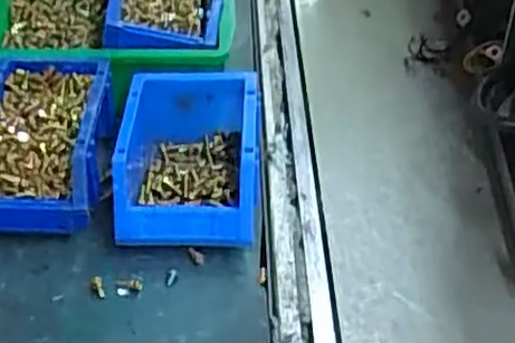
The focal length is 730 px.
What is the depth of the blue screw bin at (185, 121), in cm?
60.9
